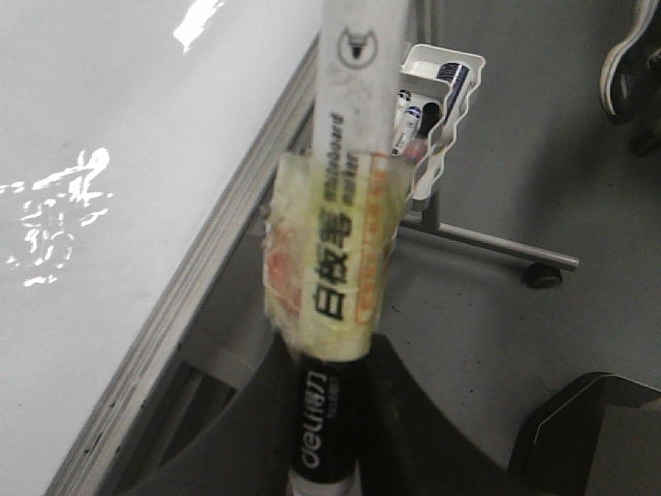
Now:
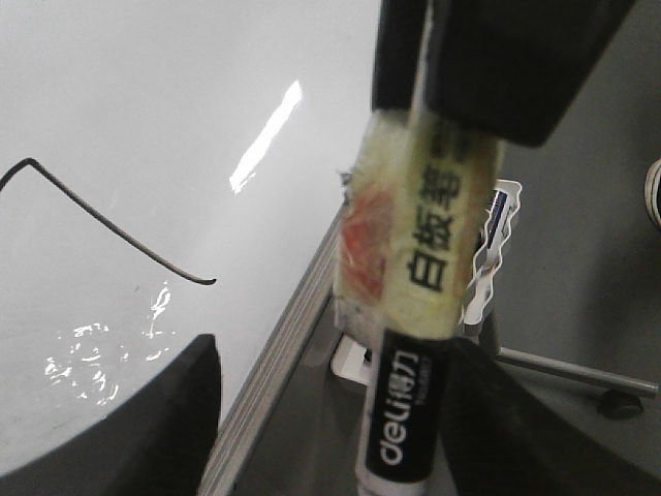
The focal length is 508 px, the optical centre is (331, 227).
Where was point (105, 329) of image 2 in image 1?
[32, 187]
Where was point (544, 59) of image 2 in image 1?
moved
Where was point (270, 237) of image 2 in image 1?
[215, 96]
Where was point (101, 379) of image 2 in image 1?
[31, 240]
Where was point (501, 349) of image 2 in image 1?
[441, 225]
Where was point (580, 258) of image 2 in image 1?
[527, 141]
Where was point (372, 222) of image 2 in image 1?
moved
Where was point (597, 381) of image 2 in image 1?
[525, 256]
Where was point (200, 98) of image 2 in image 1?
out of view
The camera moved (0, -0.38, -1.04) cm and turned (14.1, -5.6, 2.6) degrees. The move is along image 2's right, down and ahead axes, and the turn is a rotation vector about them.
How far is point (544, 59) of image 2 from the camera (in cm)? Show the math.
Same point in image 1: it moved, so can't triangulate
Depth ≈ 8.6 cm
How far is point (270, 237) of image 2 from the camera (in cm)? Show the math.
Same point in image 1: (215, 96)
Lens distortion: small
Corrected for the turn = (215, 96) rotated by (-14.1, 5.6, -2.6) degrees = (266, 229)
Parallax in y = 229 − 237 = -8 px, too small to triangulate
Depth ≈ 28.4 cm
